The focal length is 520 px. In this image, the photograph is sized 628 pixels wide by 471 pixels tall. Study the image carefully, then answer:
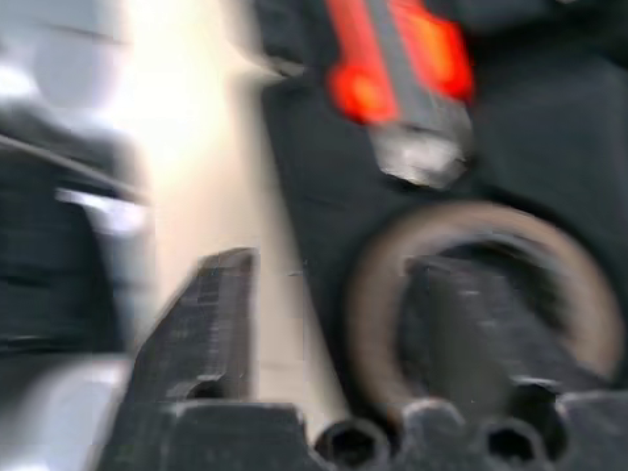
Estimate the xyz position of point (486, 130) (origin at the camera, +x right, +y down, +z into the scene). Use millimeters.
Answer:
(40, -24, 123)

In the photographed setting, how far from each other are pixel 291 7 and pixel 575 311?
3.83 inches

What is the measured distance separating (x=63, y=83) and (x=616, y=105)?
34.4 centimetres

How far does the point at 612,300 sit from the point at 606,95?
0.045m

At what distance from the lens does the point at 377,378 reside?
0.334 ft

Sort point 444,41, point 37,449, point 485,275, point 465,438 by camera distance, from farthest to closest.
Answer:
point 37,449
point 444,41
point 485,275
point 465,438

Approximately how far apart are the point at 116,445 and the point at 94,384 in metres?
0.268

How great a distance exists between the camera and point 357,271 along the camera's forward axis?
0.364ft

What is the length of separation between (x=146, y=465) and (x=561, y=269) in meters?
0.088

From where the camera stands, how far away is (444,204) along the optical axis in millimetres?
117

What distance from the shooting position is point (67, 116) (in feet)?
1.148

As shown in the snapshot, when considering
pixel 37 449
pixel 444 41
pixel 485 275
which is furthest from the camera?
pixel 37 449

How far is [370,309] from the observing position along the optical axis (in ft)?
0.346

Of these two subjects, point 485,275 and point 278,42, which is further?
point 278,42

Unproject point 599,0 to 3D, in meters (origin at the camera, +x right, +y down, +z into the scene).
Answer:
(0.068, -0.056, 0.127)

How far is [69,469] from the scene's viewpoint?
0.271 m

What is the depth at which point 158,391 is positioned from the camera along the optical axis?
0.215 feet

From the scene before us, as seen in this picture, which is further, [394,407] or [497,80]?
[497,80]

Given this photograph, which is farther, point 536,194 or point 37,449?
point 37,449

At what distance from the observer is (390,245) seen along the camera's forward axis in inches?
4.44

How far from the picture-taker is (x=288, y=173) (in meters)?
0.125

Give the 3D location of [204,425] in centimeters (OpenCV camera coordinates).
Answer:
(-1.2, 2.1, 5.7)

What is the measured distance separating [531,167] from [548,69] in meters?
0.030
